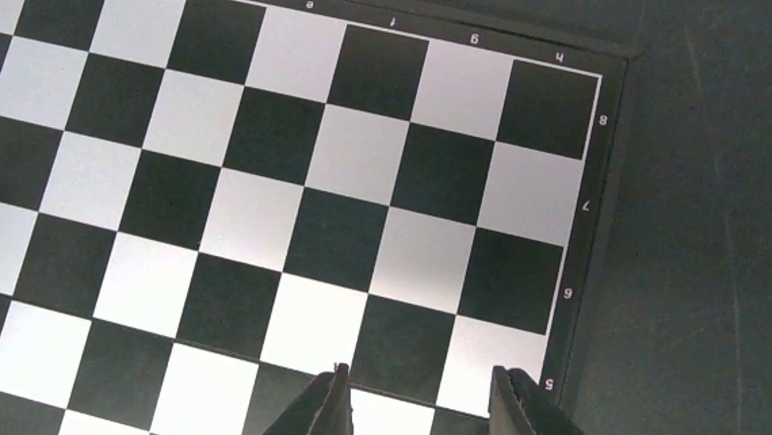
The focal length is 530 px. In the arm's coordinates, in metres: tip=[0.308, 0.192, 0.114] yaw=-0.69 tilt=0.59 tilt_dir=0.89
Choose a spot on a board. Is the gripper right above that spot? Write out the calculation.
Board: at (253, 184)
Going straight down, the gripper lands at: (422, 345)
Error right in the picture ~ -0.060 m
Error up in the picture ~ 0.057 m
Picture right, in the arm's axes = (cos(yaw), sin(yaw)) = (cos(-0.69), sin(-0.69)) = (0.771, -0.637)
Picture up, in the arm's axes = (-sin(yaw), cos(yaw)) = (0.637, 0.771)
Move = error right * picture right + error up * picture up = -0.060 * (0.771, -0.637) + 0.057 * (0.637, 0.771) = (-0.010, 0.082) m
New position = tip + move = (0.308, 0.192) + (-0.010, 0.082) = (0.298, 0.274) m
Length of the move = sqrt((-0.010)**2 + 0.082**2) = 0.083 m
Lined up (within 0.02 m)? 0.083 >= 0.02, so no
